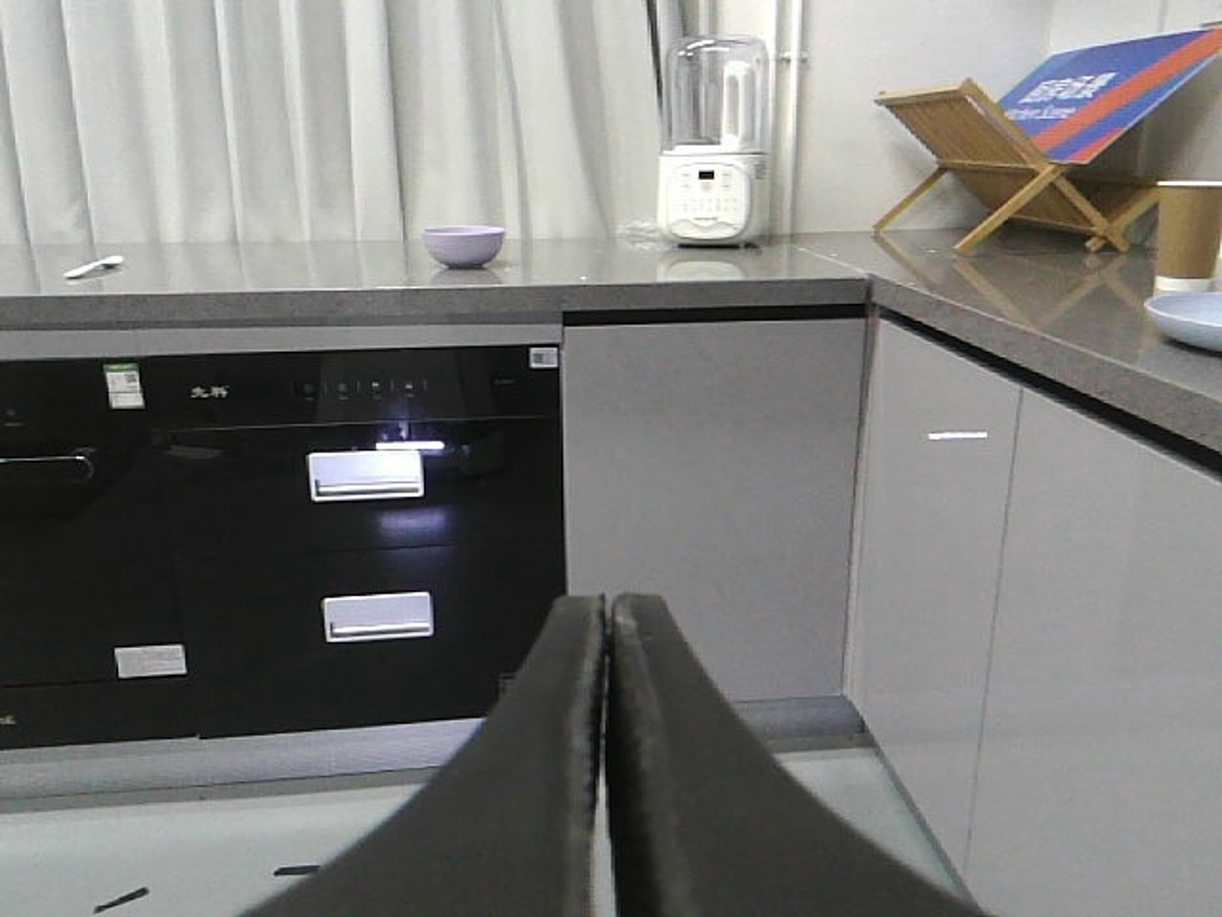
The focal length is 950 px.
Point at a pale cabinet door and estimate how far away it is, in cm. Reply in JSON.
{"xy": [707, 499], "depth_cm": 148.3}
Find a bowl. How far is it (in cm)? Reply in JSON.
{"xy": [466, 247], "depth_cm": 146.2}
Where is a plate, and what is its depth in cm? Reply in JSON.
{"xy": [1186, 319], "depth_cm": 87.7}
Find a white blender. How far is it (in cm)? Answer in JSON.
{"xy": [715, 144], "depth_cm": 174.3}
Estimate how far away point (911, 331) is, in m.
1.283
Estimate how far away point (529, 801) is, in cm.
7.3
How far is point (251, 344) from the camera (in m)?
1.340
